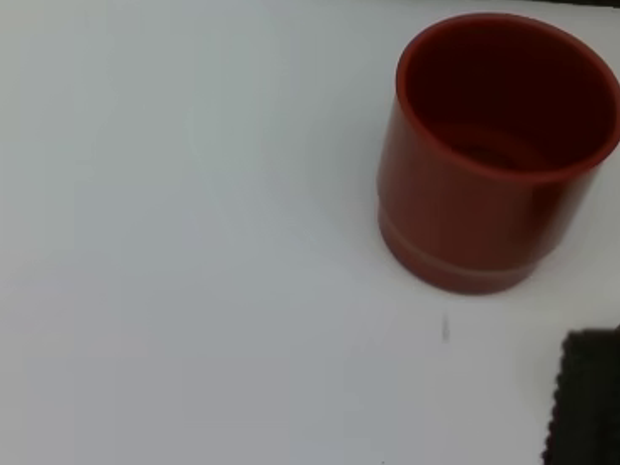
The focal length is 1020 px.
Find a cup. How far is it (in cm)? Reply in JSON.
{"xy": [509, 113], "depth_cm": 42.3}
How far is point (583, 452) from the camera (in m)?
0.114
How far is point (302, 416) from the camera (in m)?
0.375
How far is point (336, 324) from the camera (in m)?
0.400
